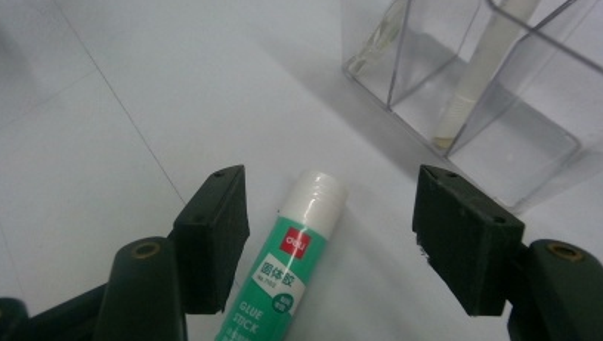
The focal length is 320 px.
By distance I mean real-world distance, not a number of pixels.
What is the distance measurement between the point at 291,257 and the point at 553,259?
8.9 cm

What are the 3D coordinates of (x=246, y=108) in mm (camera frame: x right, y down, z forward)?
(-33, -38, 195)

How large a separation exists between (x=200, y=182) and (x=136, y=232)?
0.137ft

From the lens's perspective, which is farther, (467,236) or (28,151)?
(28,151)

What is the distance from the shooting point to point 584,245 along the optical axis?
5.58 inches

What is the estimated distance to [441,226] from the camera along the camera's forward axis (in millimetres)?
85

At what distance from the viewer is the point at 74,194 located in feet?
0.607

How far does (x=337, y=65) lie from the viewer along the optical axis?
0.654 ft

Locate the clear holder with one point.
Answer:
(500, 105)

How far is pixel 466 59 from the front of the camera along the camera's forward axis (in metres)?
0.115

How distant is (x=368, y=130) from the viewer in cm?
17.8

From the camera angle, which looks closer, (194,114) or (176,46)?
(194,114)

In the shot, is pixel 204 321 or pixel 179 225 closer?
pixel 179 225

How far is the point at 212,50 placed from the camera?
0.713ft

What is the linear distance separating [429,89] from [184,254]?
13.6 cm

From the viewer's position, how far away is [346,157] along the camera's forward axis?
0.173 metres

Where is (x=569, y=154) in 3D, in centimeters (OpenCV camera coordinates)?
(13.4, -0.8, 15.9)

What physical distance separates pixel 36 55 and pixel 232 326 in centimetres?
25.1
